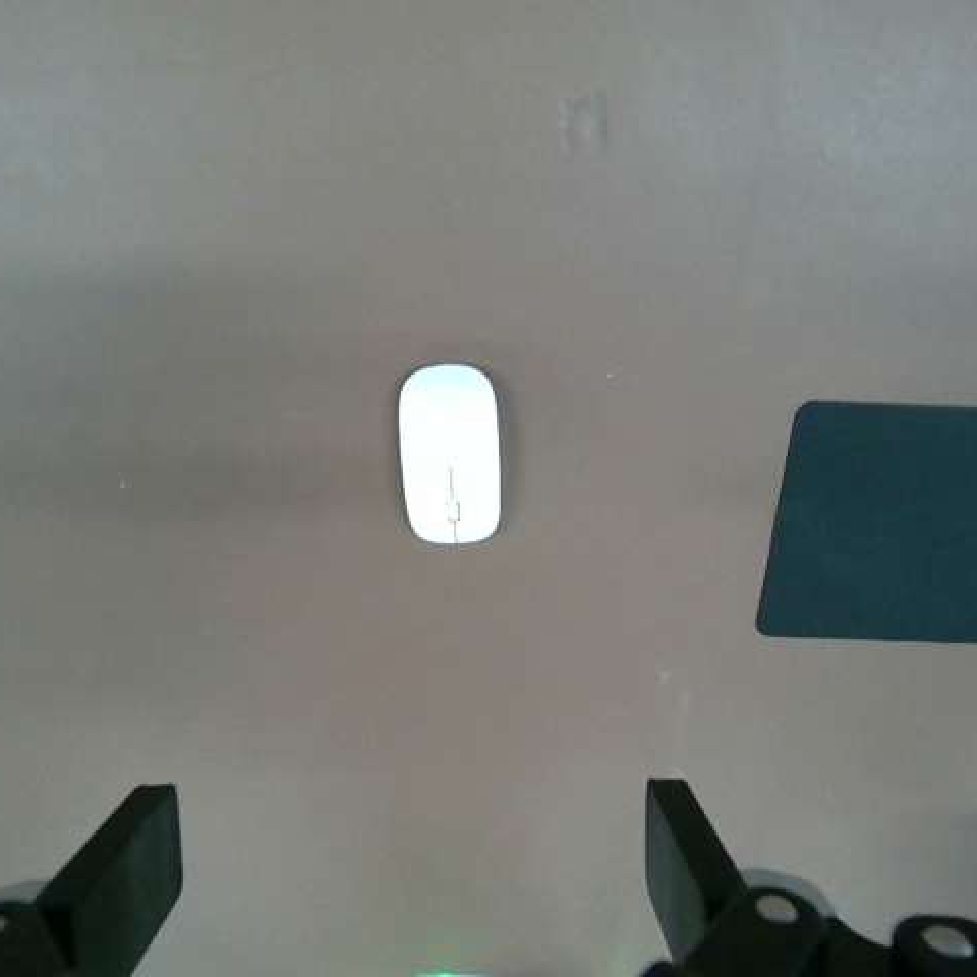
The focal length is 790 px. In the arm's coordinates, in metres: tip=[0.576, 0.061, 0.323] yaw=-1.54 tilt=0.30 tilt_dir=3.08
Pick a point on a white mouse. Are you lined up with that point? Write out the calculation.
White mouse: at (448, 397)
Spot straight below the gripper: (461, 401)
Offset right in the image ≈ -0.007 m
Offset up in the image ≈ 0.002 m
Image right, in the arm's axes = (cos(yaw), sin(yaw)) = (cos(-1.54), sin(-1.54)) = (0.031, -1.000)
Image up, in the arm's axes = (-sin(yaw), cos(yaw)) = (1.000, 0.031)
Move = offset right * image right + offset up * image up = -0.007 * (0.031, -1.000) + 0.002 * (1.000, 0.031) = (0.002, 0.007) m
New position = tip + move = (0.576, 0.061) + (0.002, 0.007) = (0.578, 0.068) m
Length of the move = sqrt(0.002^2 + 0.007^2) = 0.007 m
Lined up (within 0.02 m)? 0.007 < 0.02, so yes
